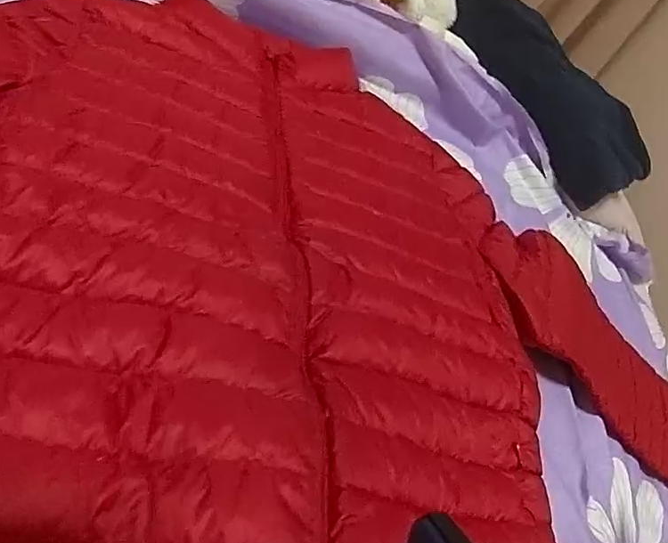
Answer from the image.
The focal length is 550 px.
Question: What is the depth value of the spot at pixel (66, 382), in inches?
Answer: It's about 7.1 in away.

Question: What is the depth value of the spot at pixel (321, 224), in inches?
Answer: It's about 13.2 in away.

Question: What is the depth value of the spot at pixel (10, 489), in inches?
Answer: It's about 5.7 in away.

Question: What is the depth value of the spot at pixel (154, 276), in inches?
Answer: It's about 8.9 in away.

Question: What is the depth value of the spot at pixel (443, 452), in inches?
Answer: It's about 10.9 in away.

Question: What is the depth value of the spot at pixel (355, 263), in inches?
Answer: It's about 12.5 in away.

